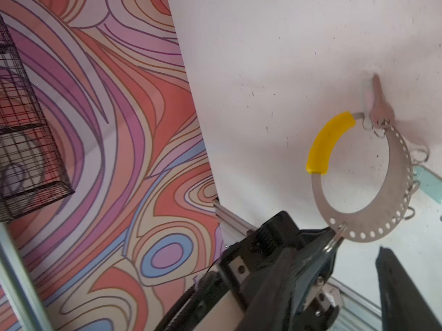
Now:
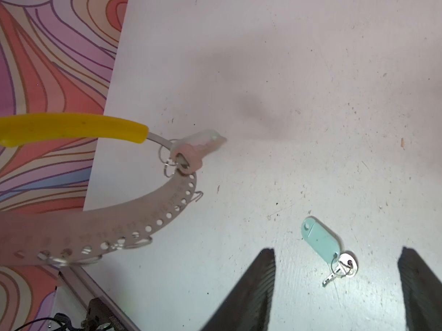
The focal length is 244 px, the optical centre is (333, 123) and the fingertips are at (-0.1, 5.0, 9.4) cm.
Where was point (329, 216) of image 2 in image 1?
[436, 164]
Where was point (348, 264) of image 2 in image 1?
out of view
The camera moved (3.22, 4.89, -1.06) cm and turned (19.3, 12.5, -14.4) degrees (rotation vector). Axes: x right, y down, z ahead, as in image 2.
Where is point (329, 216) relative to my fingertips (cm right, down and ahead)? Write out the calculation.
In image 1: (436, 164)
Lens distortion: small
Without the rotation = (436, 164) rotated by (-19.3, -12.5, 14.4) degrees = (363, 272)
Disparity in y = 272 - 216 = 56 px
Pixels from centre = 272 - 123 = 149 px
Depth = (focal length * move down - pixels from centre * move ahead) / disparity = (244 * 4.89 - 149 * (-1.06)) / 56 = (1193.16 - (-157.94)) / 56 = 1351.1 / 56 = 24.1 cm
Right of the camera ~ -0.4 cm
Down from the camera ~ 8.7 cm
Offset = (right, down, depth) - fingertips = (-0.4, 8.7, 24.1) - (-0.1, 5.0, 9.4) = (-0.3, 3.7, 14.7) cm
Between the fingers? no
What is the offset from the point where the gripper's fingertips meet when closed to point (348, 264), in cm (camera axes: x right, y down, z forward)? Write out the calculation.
In image 1: out of view, so can't triangulate
Depth ~ 21.6 cm
Right of the camera ~ 1.4 cm
Down from the camera ~ 11.7 cm
Offset = (right, down, depth) - fingertips = (1.4, 11.7, 21.6) - (-0.1, 5.0, 9.4) = (1.5, 6.7, 12.2) cm
Between the fingers? no
